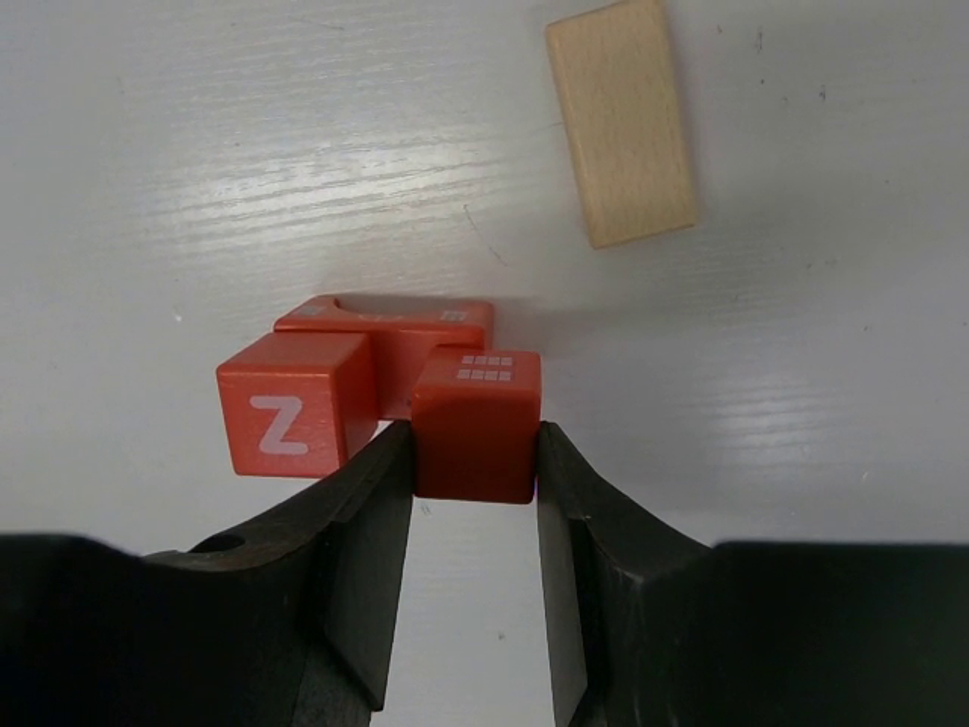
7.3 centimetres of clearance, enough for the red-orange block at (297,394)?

yes

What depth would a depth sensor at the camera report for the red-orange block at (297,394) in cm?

13.8 centimetres

